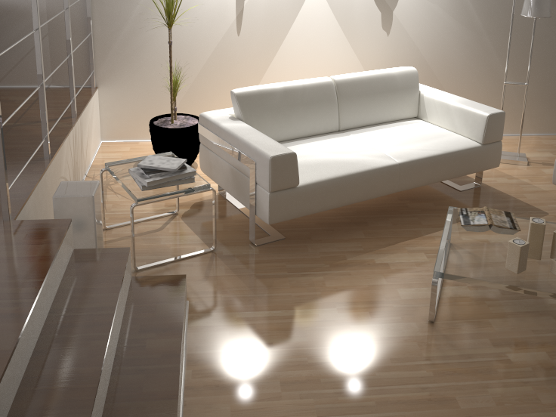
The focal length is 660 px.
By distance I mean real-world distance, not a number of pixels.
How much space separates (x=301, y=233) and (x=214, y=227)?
55 cm

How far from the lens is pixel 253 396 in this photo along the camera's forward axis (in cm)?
269

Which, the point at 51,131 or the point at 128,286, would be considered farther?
the point at 51,131

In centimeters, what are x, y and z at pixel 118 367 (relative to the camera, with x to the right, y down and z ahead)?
(-59, 58, 259)

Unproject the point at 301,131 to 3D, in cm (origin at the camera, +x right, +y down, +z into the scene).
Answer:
(15, -49, 419)

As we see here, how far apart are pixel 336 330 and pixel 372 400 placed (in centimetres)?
44

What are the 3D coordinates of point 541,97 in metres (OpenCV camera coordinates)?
(2.20, -0.92, 5.44)

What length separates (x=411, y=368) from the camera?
2.85m

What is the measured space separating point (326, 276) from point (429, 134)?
137cm

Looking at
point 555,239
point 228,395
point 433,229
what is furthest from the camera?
point 433,229

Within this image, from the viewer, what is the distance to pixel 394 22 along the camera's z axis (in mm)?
5050

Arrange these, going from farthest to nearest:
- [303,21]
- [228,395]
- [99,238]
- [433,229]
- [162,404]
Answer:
1. [303,21]
2. [433,229]
3. [99,238]
4. [228,395]
5. [162,404]

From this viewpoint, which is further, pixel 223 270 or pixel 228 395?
pixel 223 270

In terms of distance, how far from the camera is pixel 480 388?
2748 mm

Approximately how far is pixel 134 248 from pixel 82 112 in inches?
58.1

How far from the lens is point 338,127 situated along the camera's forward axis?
434 centimetres

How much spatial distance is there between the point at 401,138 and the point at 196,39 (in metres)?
1.81

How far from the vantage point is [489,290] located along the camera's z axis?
3.39 m

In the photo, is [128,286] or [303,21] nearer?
[128,286]

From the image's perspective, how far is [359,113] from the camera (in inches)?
173

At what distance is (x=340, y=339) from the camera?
3014 millimetres

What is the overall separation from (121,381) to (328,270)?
1336 mm

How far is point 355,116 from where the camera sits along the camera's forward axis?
4.38 meters
